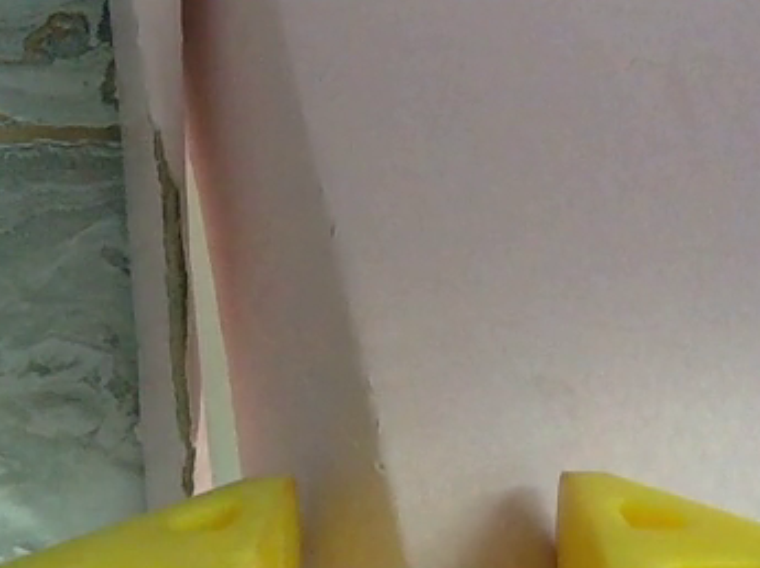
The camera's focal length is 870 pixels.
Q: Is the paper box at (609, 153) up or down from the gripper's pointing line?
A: Up.
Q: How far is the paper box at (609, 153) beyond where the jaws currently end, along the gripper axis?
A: 0.043 m.
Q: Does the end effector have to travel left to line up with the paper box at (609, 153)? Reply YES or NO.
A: NO.
